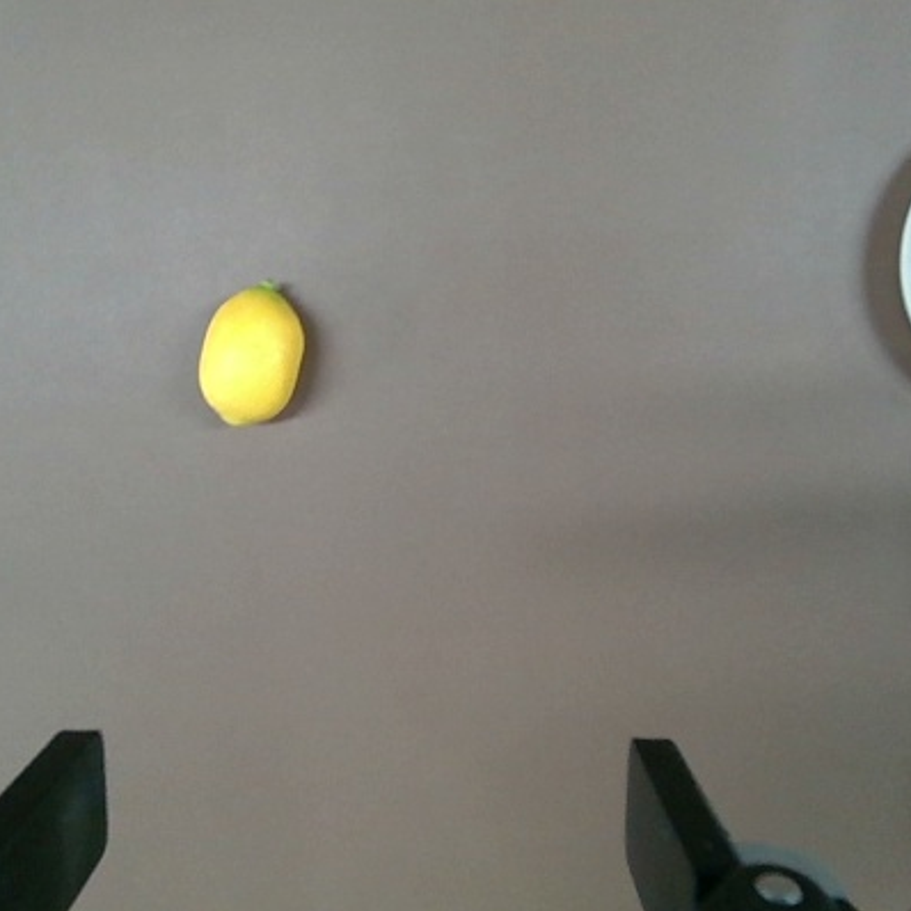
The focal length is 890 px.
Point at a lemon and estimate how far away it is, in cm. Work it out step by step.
Pixel: (252, 355)
Opposite edges: (235, 424), (271, 282)
Size in pixels = √((271 - 235)² + (424 - 282)²) = 146 px
Physical size ≈ 9.4 cm
Depth = focal length · physical size / size in pixels = 890 · 9.4 / 146 = 57.3 cm
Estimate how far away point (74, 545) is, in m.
0.622
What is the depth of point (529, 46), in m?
0.562
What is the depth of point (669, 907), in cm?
12.4
